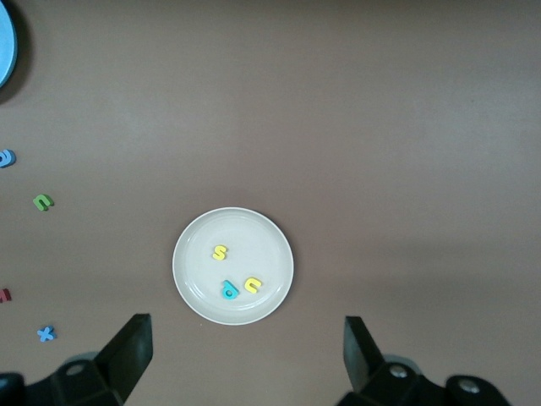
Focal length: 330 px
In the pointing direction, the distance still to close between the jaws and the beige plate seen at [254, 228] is 37.6 cm.
